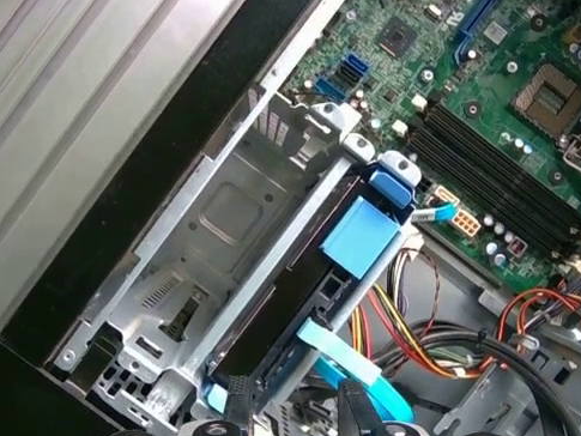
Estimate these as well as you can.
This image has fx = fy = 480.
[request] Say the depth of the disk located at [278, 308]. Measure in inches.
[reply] The camera is 7.4 inches from the disk located at [278, 308].
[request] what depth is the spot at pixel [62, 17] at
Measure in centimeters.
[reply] That's 32.6 centimeters.
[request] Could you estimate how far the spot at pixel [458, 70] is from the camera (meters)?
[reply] The spot at pixel [458, 70] sits about 0.325 meters away.
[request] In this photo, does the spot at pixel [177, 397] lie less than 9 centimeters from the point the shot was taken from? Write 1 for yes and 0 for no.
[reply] 0
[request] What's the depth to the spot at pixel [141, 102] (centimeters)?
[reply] Its depth is about 33.2 centimeters.
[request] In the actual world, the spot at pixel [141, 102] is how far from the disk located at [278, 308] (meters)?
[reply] Estimated: 0.213 meters.
